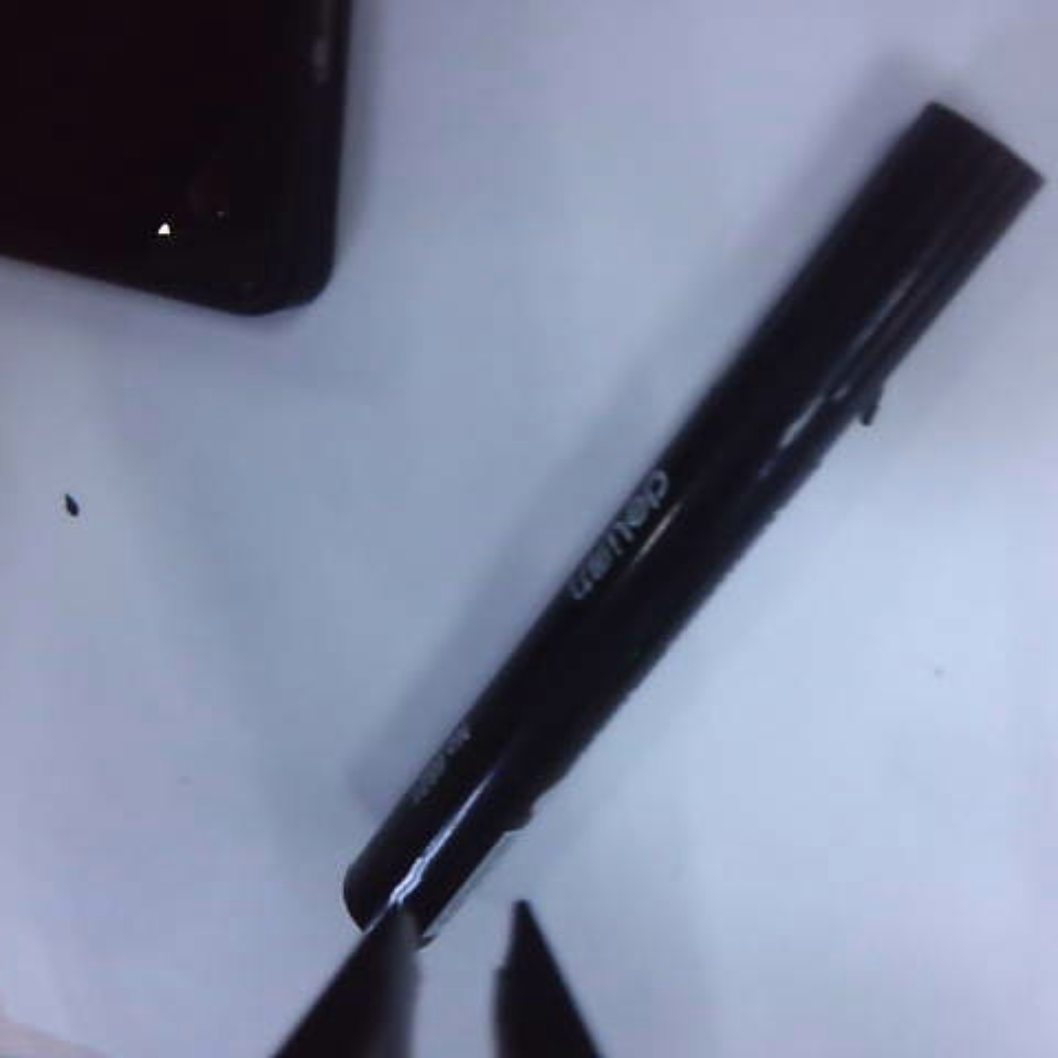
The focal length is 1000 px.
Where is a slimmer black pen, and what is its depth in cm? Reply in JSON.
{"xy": [946, 192], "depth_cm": 10.5}
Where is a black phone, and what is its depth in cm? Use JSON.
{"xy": [146, 144], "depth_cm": 13.3}
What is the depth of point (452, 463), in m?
0.147
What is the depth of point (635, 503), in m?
0.129
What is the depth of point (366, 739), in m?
0.168
